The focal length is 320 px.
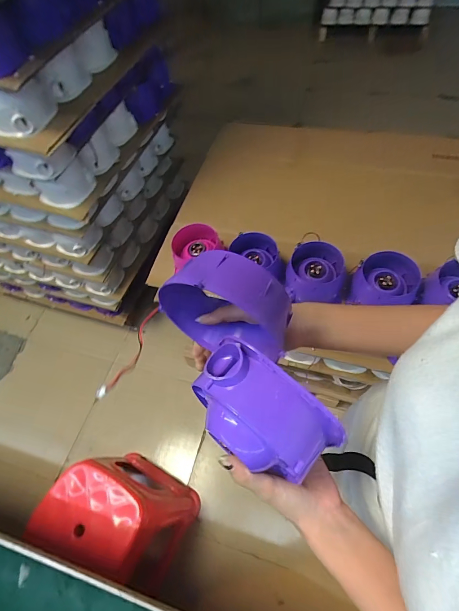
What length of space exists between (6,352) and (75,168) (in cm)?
108.5

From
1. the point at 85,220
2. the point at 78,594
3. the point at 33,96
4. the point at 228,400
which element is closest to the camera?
the point at 228,400

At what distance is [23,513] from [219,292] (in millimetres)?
1373

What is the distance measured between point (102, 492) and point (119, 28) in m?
1.214

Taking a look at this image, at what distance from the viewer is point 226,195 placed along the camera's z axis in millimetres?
1064

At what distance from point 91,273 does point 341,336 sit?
1006 mm

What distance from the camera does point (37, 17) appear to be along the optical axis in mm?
737

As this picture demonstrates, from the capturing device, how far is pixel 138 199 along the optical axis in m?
1.266

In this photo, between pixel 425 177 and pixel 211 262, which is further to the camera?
pixel 425 177

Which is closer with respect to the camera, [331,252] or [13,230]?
[331,252]

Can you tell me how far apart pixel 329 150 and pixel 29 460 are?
64.93 inches

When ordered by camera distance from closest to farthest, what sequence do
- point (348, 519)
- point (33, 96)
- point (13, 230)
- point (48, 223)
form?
point (348, 519)
point (33, 96)
point (48, 223)
point (13, 230)

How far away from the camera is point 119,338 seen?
151.5 cm

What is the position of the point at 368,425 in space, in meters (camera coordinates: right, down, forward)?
(0.187, 0.161, 0.428)

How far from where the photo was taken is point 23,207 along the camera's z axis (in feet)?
3.095

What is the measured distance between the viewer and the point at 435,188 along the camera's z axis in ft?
3.003

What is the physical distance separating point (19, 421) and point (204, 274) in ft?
5.290

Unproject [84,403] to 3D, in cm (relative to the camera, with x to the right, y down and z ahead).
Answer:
(-70.0, 47.6, 153.6)

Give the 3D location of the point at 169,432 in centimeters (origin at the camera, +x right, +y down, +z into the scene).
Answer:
(-22.9, 48.5, 121.5)

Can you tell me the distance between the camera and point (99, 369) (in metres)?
1.551

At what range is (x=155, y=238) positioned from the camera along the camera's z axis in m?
1.470

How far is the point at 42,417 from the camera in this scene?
1487 mm
